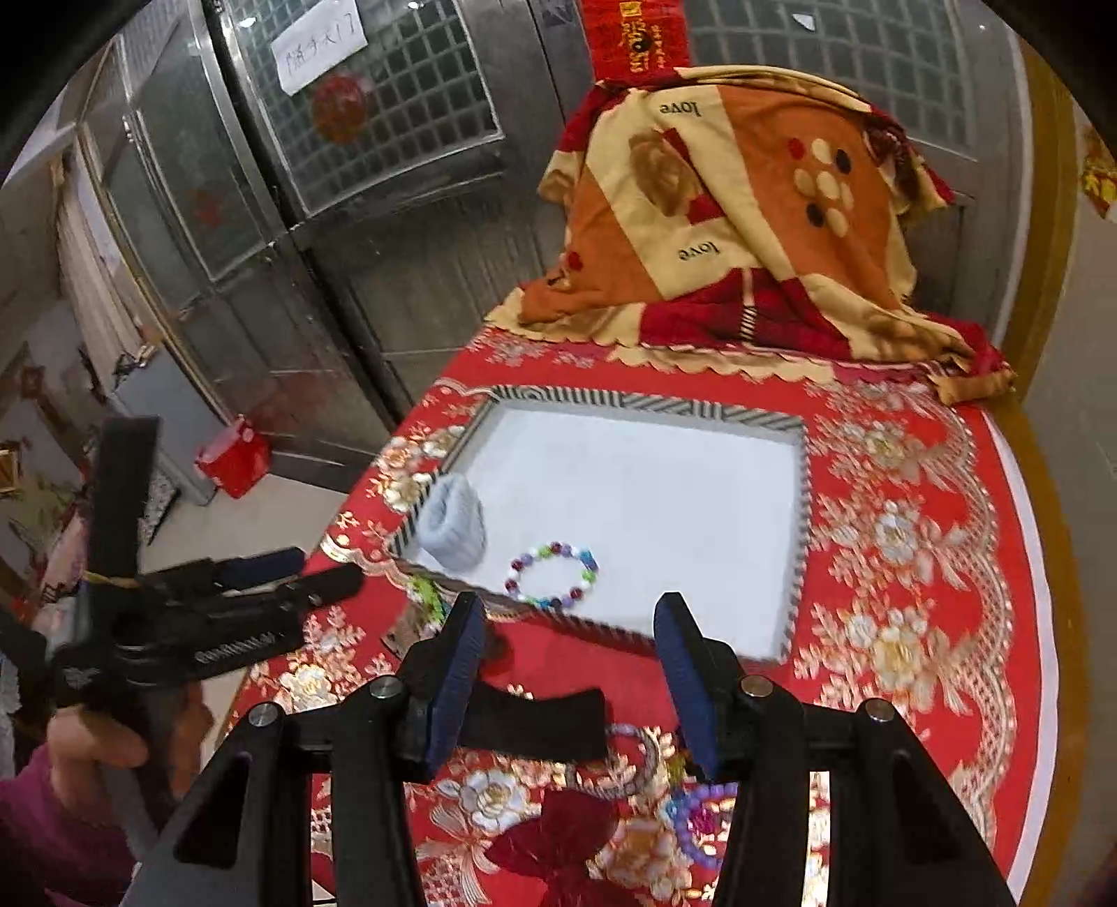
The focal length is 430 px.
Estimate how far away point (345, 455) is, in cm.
175.7
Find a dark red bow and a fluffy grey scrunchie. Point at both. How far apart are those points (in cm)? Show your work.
Dark red bow: pixel (552, 845), depth ≈ 20.1 cm
Fluffy grey scrunchie: pixel (447, 527), depth ≈ 34.2 cm
Offset across the image ≈ 20.9 cm
Depth offset = 34.2 − 20.1 = 14.1 cm
Straight-line distance = √(offset across the image² + depth offset²) = √(20.9² + 14.1²) = 25.2 cm
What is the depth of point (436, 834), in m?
0.230
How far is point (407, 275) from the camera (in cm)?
93.1
